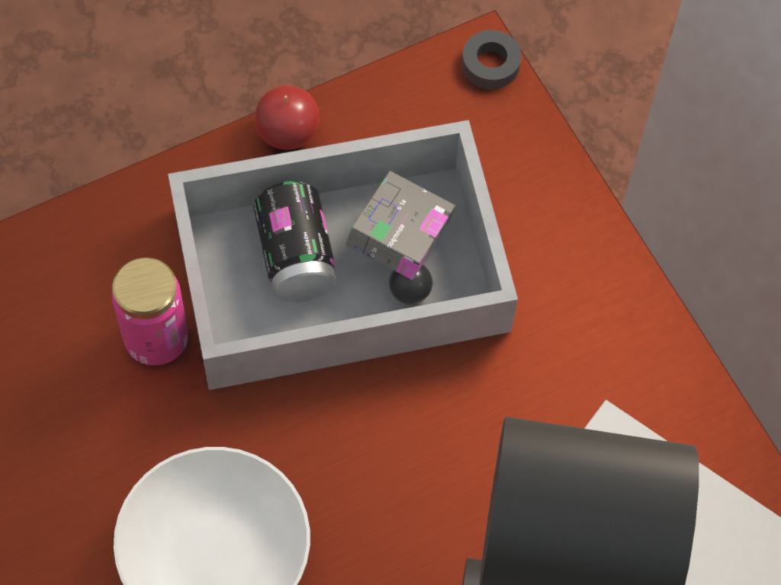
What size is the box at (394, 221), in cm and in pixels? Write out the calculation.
True size ≈ 7.5 cm
Opposite edges: (366, 206), (435, 243)
Apparent size = √((435 - 366)² + (243 - 206)²) = 78 px
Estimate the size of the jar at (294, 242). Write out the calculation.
True size ≈ 11.6 cm
Opposite edges: (282, 183), (307, 299)
Apparent size = √((307 - 282)² + (299 - 183)²) = 119 px
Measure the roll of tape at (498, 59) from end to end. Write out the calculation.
True size ≈ 6.0 cm
Opposite edges: (462, 59), (520, 59)
Apparent size = 520 - 462 = 58 px
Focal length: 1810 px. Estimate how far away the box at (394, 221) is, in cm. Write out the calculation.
Distance from the camera = focal length · true size / apparent size = 1810 · 7.5 / 78 = 174.0 cm
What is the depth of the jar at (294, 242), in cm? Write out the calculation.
Distance from the camera = focal length · true size / apparent size = 1810 · 11.6 / 119 = 176.4 cm
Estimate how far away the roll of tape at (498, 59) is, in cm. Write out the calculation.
Distance from the camera = focal length · true size / apparent size = 1810 · 6.0 / 58 = 187.2 cm
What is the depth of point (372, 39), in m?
2.794
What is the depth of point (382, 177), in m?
1.834
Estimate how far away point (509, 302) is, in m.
1.713
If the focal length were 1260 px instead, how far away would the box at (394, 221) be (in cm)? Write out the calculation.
Distance from the camera = focal length · true size / apparent size = 1260 · 7.5 / 78 = 121.2 cm
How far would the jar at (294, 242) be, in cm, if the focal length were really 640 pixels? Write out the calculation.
Distance from the camera = focal length · true size / apparent size = 640 · 11.6 / 119 = 62.4 cm
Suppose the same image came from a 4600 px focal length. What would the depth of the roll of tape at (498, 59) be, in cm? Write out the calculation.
Distance from the camera = focal length · true size / apparent size = 4600 · 6.0 / 58 = 475.9 cm
